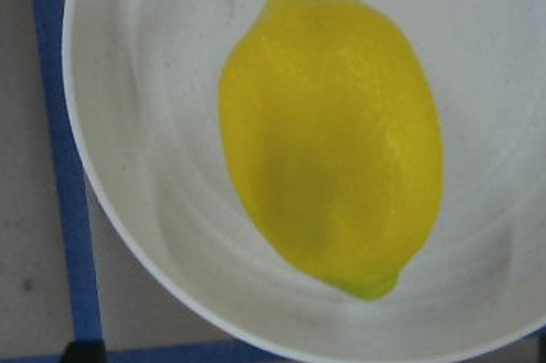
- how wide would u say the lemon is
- 6.8 centimetres.
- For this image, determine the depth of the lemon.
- 18.3 centimetres.
